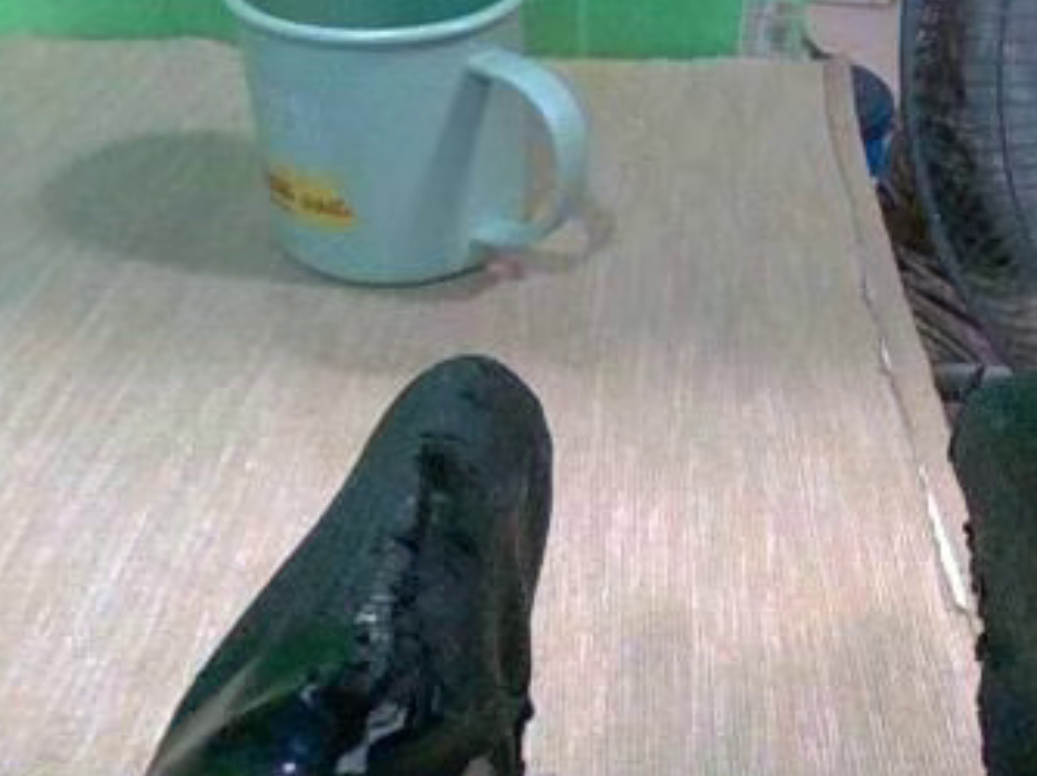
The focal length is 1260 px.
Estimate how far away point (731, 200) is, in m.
0.402
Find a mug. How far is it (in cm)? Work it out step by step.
Pixel: (402, 107)
Edge pixels: (259, 132), (547, 68)
Size in pixels = sqrt((547 - 259)^2 + (132 - 68)^2) = 295 px
True size: about 8.1 cm
Distance = focal length * true size / size in pixels = 1260 * 8.1 / 295 = 34.6 cm
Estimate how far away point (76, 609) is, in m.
0.252
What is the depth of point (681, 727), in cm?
23.6
